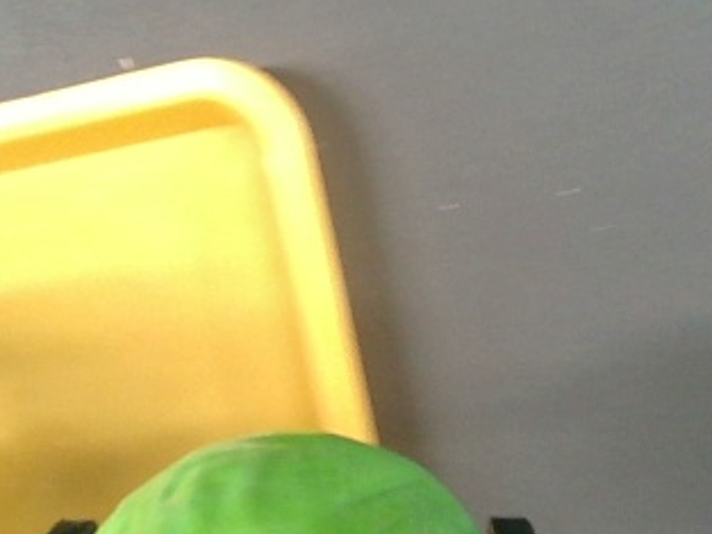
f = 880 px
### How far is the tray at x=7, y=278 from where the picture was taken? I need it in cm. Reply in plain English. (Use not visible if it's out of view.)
Maybe 35.6 centimetres.

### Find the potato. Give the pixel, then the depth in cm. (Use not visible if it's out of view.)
not visible

